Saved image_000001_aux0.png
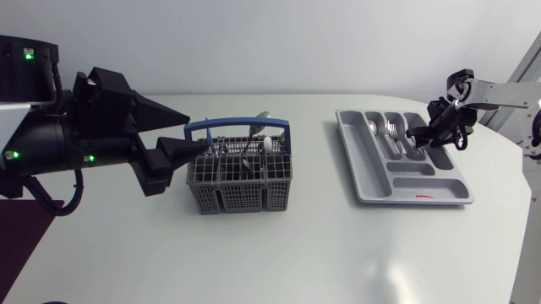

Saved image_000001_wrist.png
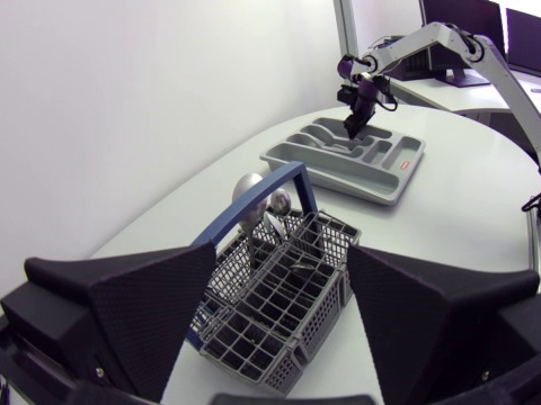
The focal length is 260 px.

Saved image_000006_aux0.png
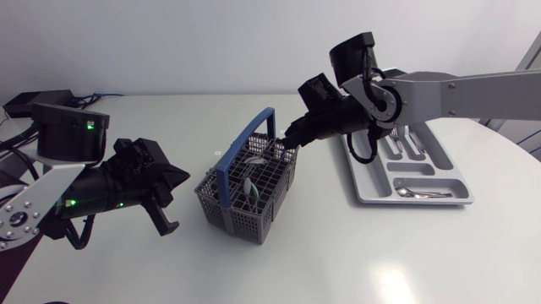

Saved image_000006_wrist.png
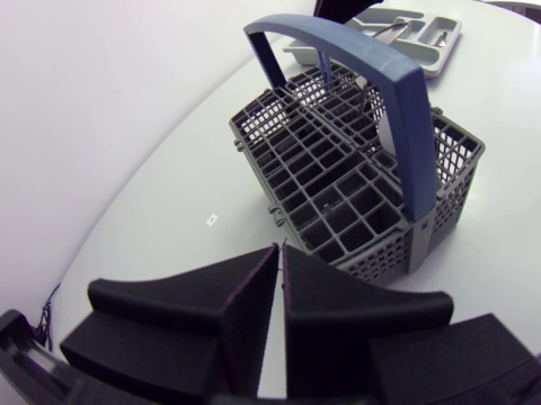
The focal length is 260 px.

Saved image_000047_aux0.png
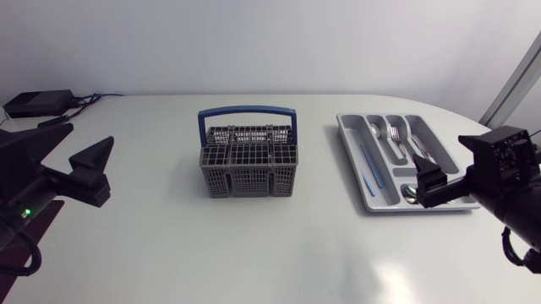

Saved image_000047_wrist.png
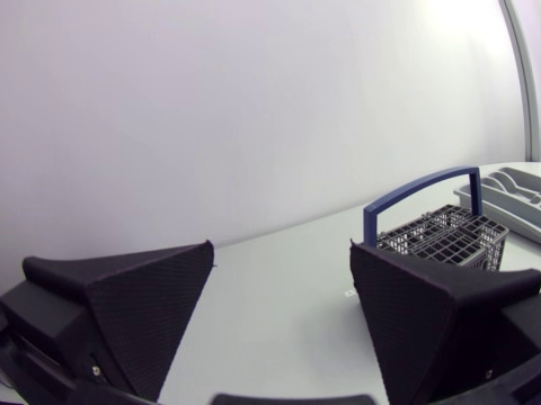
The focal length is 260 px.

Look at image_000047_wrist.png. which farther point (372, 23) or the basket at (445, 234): point (372, 23)
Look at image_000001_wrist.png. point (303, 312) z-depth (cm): 24.4
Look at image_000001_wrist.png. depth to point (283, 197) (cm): 35.5
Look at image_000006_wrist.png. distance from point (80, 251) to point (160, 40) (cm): 60.6
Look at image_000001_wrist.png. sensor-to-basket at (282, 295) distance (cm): 25.2
